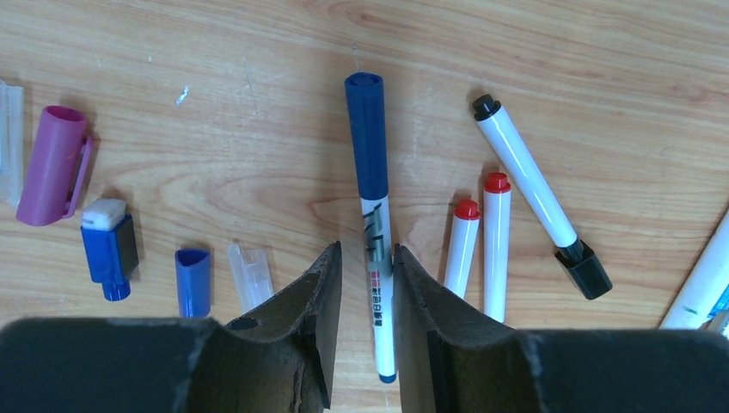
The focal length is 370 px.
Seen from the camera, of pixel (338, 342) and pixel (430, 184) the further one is pixel (338, 342).
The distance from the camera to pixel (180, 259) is 14 cm.
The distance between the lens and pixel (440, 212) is 15 cm.
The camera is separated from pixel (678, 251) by 17 cm.
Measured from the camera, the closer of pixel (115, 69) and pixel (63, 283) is pixel (115, 69).
